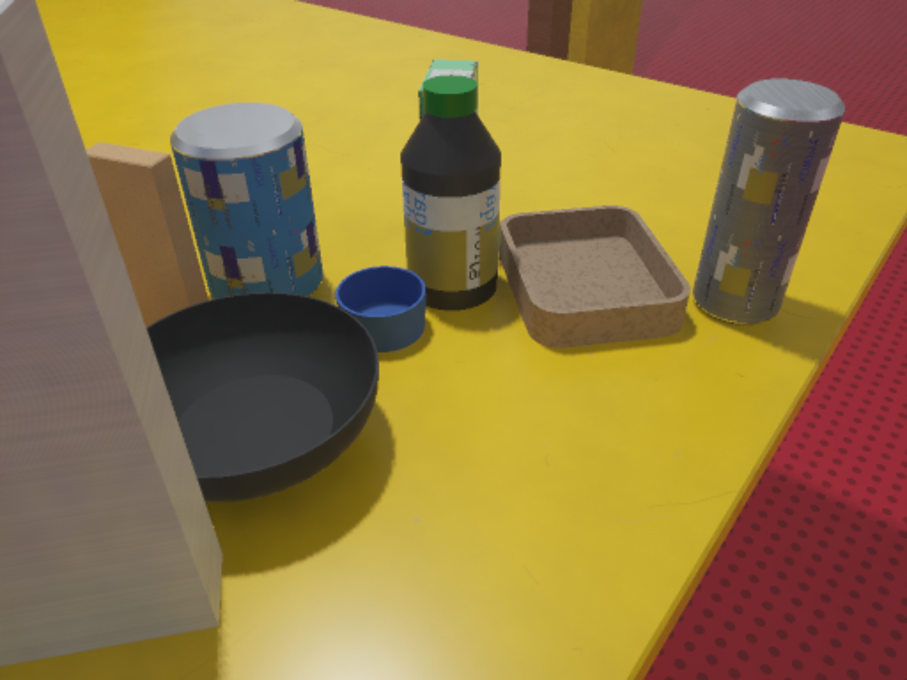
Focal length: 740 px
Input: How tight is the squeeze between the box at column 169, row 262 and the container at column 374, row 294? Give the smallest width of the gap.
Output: 75 mm
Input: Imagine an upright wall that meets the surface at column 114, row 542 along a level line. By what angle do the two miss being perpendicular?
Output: 90 degrees
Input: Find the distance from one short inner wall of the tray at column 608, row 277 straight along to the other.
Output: 110 mm
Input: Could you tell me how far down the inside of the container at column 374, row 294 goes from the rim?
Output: 25 mm
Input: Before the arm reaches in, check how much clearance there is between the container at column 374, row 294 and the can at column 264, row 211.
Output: 30 mm
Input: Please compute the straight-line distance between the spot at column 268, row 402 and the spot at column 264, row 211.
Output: 110 mm
